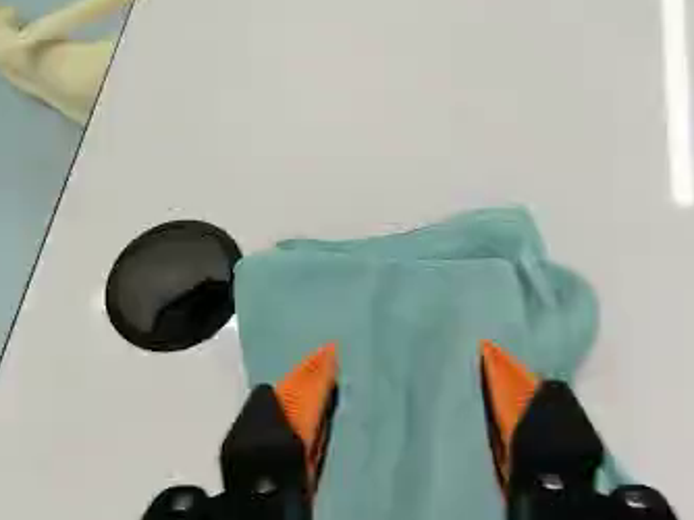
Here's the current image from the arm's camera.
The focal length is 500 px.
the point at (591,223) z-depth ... 31.5 cm.
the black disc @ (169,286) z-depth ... 33.4 cm.
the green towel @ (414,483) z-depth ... 23.8 cm.
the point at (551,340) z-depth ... 24.9 cm.
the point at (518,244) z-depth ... 28.0 cm.
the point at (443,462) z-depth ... 23.7 cm.
